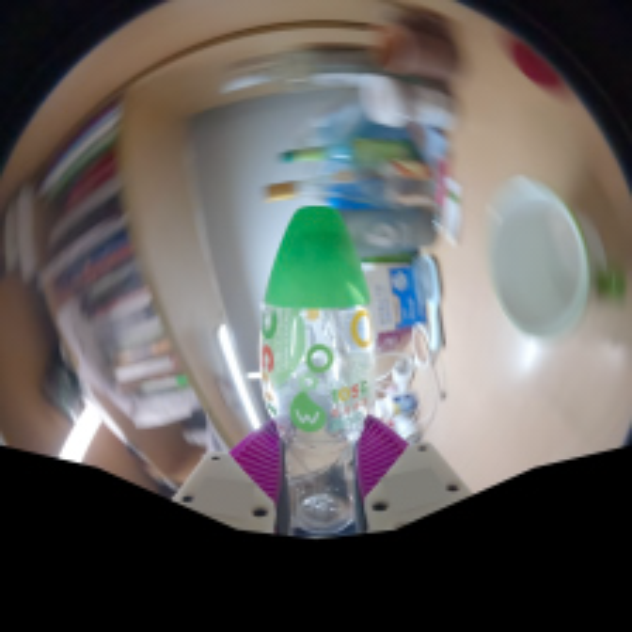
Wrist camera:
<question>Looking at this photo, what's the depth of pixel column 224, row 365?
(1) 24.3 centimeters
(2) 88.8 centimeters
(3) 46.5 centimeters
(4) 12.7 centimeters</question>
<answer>3</answer>
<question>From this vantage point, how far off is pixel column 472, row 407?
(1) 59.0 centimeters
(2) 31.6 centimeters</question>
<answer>2</answer>
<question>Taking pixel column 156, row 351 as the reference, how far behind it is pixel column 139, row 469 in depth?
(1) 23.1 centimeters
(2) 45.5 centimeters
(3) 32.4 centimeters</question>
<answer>1</answer>
